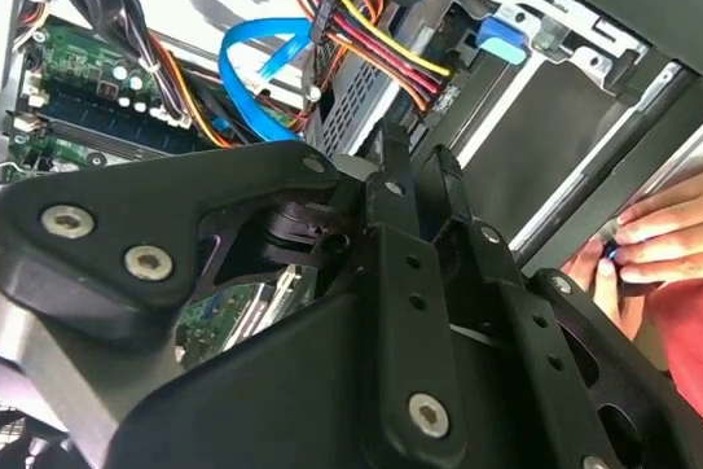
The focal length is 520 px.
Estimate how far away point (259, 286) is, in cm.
34.0
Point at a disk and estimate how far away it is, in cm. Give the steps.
Pixel: (499, 38)
Endpoints: (495, 55), (510, 24)
Size in the image = sqrt((510 - 495)^2 + (55 - 24)^2) = 34 px
Actual size ≈ 1.2 cm
Depth = focal length * actual size / size in the image = 520 * 1.2 / 34 = 18.4 cm
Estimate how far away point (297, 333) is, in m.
0.078
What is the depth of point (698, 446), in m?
0.089
